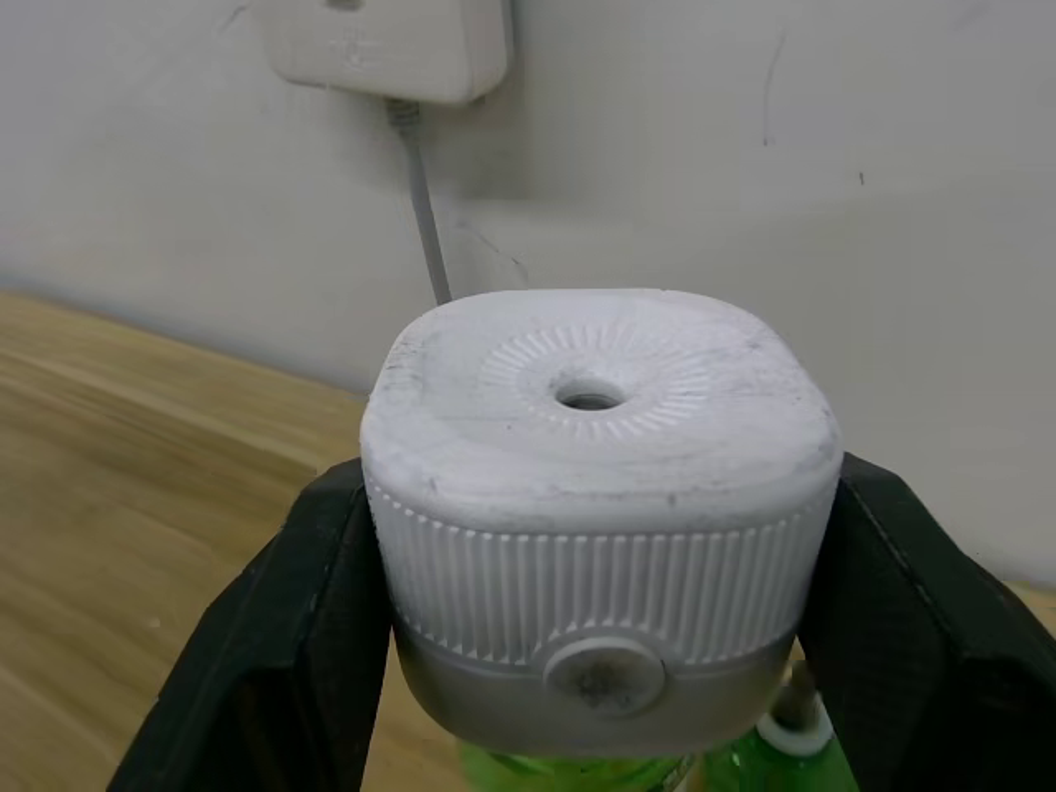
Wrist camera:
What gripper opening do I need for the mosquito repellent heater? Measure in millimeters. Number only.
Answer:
50
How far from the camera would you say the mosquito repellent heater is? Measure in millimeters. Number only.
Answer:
62
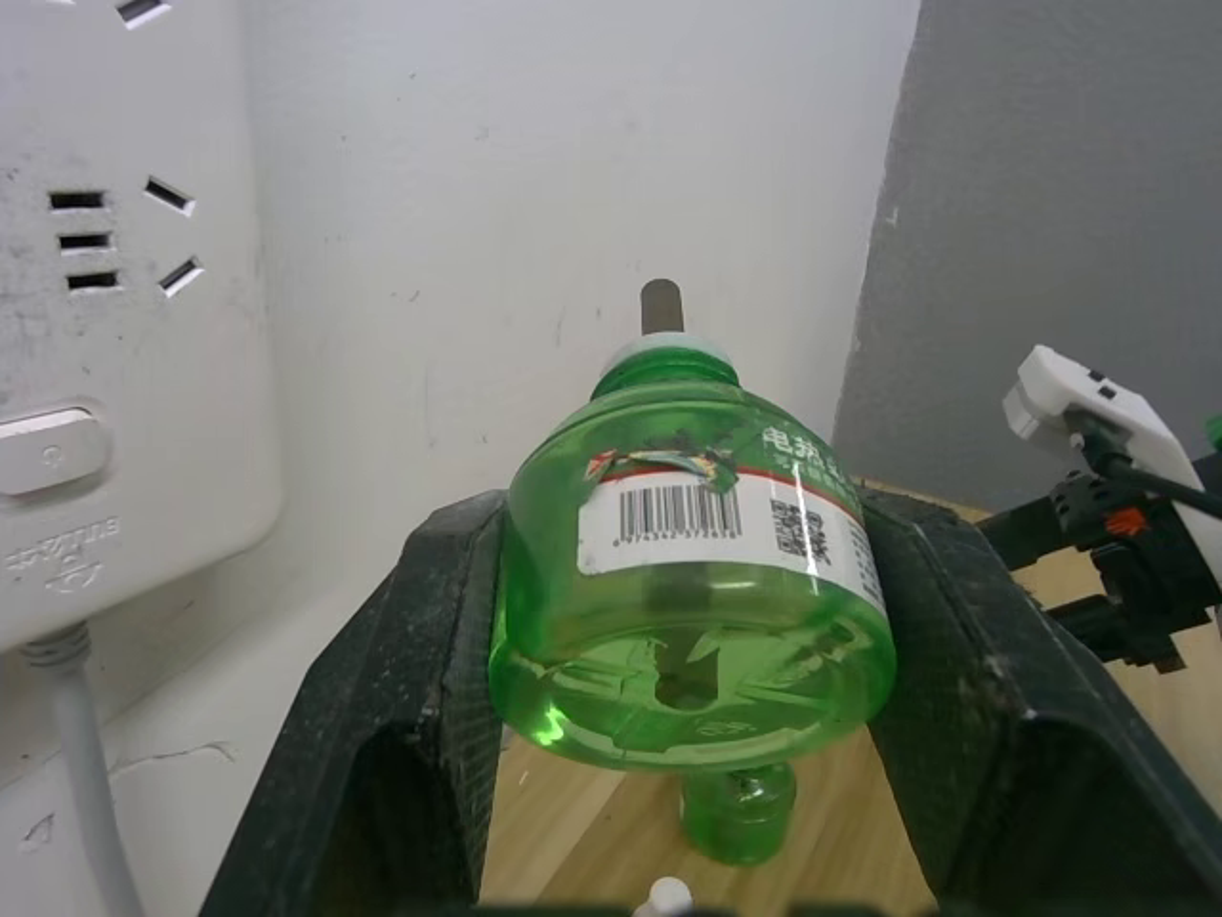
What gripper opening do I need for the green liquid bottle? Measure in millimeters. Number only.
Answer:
45
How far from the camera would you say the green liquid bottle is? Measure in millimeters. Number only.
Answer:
64
